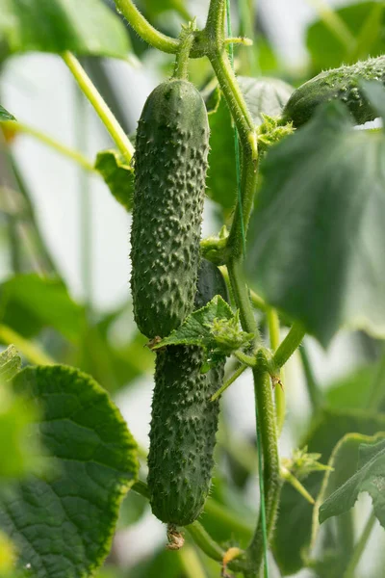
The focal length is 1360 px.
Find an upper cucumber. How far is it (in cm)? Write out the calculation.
Location: (167, 205)
Edges: (158, 334), (177, 80)
Span in pixels = √((177 − 158)² + (334 − 80)²) = 255 px
Physical span ≈ 10.7 cm
Depth = focal length × physical span / span in pixels = 1360 × 10.7 / 255 = 57.1 cm
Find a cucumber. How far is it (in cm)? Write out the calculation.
Location: (184, 422)
Edges: (172, 524), (203, 260)
Span in pixels = √((203 − 172)² + (524 − 260)²) = 266 px
Physical span ≈ 11.3 cm
Depth = focal length × physical span / span in pixels = 1360 × 11.3 / 266 = 57.8 cm
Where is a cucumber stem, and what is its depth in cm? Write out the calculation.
Location: (99, 106)
Edges: (65, 52), (131, 158)
Span in pixels = √((131 − 65)² + (158 − 52)²) = 125 px
Physical span ≈ 6.2 cm
Depth = focal length × physical span / span in pixels = 1360 × 6.2 / 125 = 67.5 cm
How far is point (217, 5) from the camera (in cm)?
58.5
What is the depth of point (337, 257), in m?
0.49
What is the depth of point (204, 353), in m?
0.57
